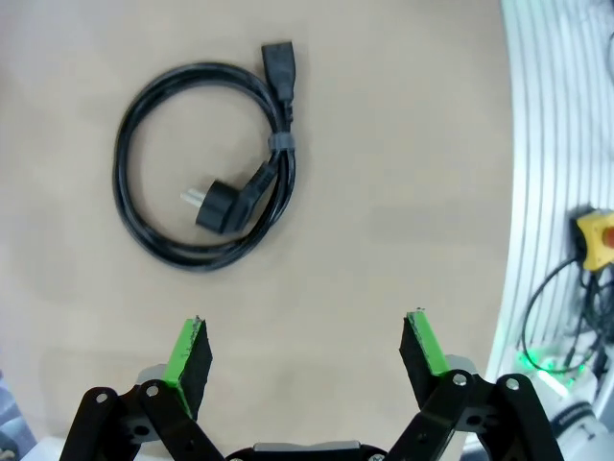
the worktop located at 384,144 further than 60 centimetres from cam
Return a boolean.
False

